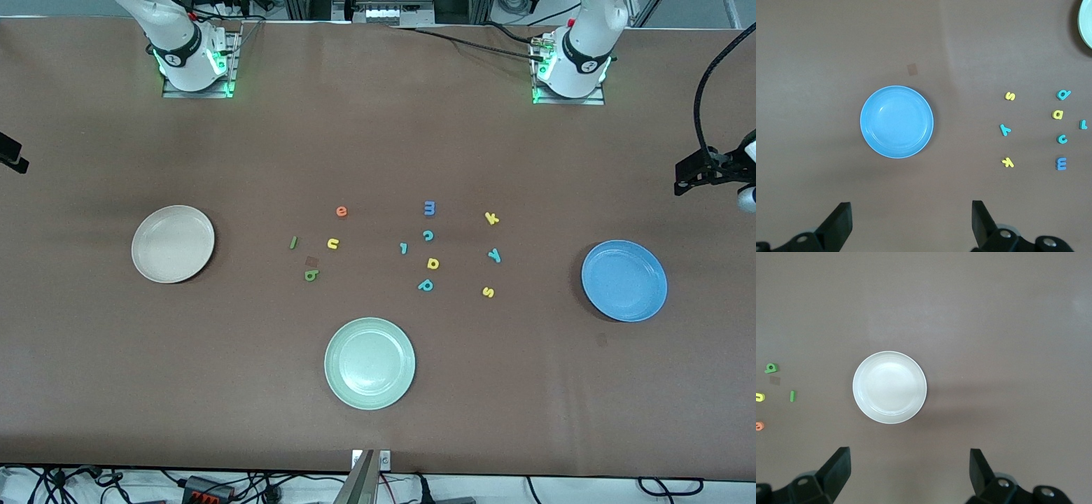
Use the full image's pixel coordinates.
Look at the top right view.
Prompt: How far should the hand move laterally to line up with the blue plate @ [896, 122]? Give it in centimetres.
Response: Left by 7.2 cm

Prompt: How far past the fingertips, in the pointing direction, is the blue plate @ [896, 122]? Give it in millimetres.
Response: 407 mm

